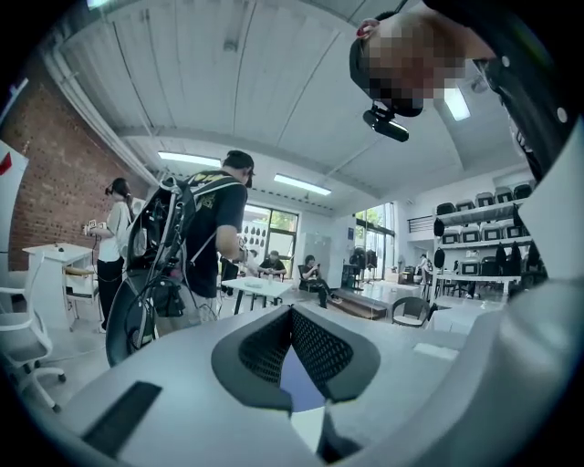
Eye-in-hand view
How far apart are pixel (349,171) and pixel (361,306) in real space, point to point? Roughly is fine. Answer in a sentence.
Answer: Pixel (361,306) lies at a distance from pixel (349,171) of about 309 centimeters.
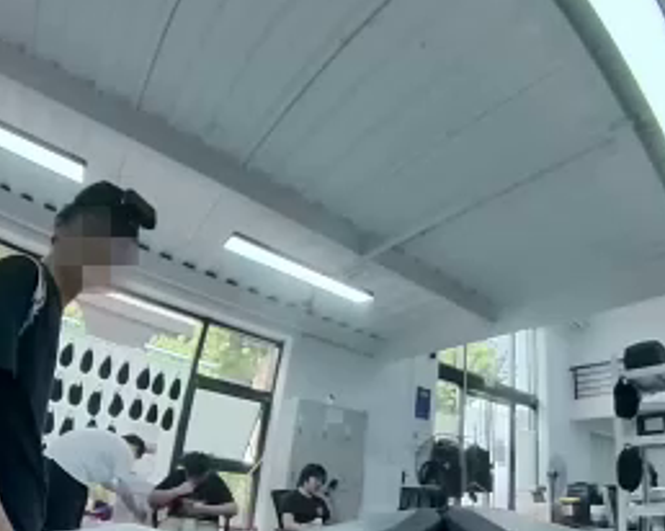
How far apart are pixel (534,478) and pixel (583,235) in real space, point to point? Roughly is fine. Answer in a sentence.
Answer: Pixel (583,235) lies at a distance from pixel (534,478) of about 546 centimeters.
